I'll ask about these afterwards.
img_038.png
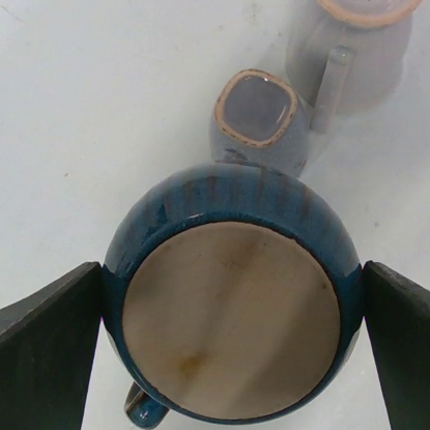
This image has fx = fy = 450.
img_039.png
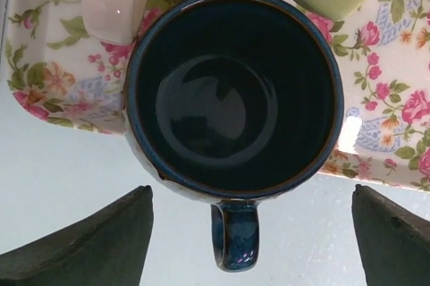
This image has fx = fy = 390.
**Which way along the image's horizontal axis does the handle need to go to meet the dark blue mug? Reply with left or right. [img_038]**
right

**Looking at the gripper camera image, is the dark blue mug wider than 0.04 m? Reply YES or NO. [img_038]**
YES

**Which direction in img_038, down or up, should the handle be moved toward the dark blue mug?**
up

